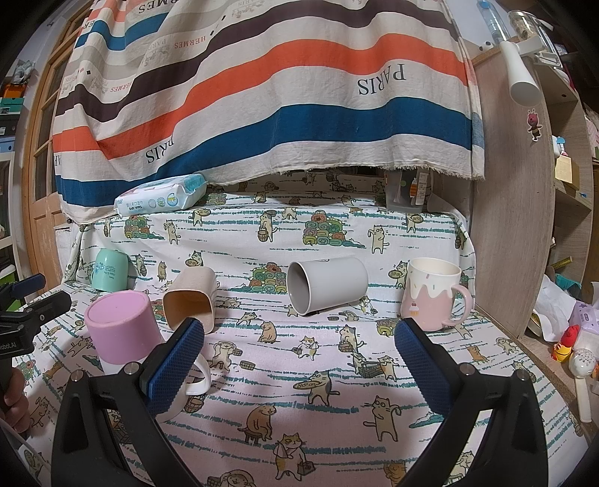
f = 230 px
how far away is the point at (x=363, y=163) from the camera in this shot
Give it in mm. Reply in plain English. The estimated depth of the point at (x=363, y=163) from the camera is 395mm.
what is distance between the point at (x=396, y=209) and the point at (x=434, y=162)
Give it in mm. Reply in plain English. The distance of the point at (x=396, y=209) from the point at (x=434, y=162) is about 121mm.
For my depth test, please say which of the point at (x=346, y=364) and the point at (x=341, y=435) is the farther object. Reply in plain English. Of the two, the point at (x=346, y=364) and the point at (x=341, y=435), the farther is the point at (x=346, y=364).
